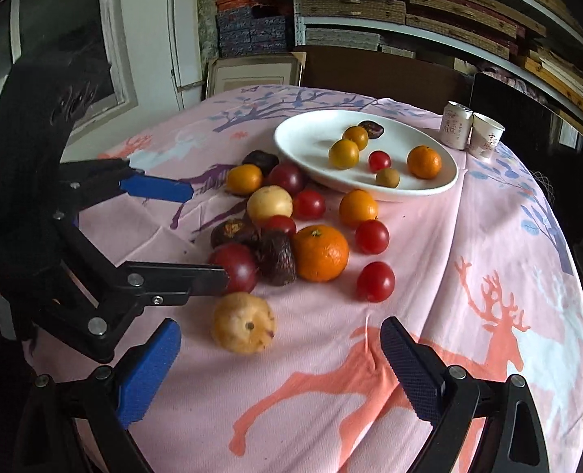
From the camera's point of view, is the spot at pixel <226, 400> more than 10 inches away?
No.

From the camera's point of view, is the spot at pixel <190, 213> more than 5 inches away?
Yes.

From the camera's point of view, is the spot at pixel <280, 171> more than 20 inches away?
No.

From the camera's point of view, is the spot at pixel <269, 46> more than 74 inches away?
No.

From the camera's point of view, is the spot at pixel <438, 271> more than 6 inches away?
Yes.

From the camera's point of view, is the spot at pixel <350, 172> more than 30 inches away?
No.

